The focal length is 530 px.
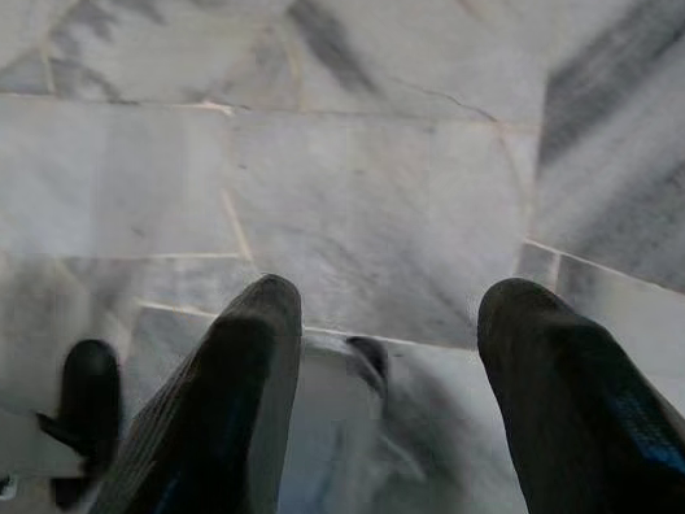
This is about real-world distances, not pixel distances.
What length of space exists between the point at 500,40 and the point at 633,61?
0.569 ft

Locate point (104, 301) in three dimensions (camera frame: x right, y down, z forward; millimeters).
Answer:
(-299, 57, 656)

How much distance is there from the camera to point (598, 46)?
26.60 inches

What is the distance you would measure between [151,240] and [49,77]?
268 millimetres

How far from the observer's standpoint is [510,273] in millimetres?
637

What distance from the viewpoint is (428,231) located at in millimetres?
645

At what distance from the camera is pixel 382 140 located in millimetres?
663

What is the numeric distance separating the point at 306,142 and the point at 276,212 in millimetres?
97

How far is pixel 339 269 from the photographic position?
643 mm

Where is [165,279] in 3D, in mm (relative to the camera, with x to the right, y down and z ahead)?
(-221, 29, 654)

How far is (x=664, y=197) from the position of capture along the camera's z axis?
25.56 inches

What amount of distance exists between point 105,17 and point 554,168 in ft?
2.047

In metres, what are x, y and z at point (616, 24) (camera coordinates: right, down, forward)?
(0.356, -0.302, 0.680)

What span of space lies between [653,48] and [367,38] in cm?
36.9

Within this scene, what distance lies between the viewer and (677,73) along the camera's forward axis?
67.0cm

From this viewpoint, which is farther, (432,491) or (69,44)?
(69,44)

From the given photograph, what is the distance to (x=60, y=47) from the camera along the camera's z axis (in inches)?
27.91

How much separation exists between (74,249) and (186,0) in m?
0.361

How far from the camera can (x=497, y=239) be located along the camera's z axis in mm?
642
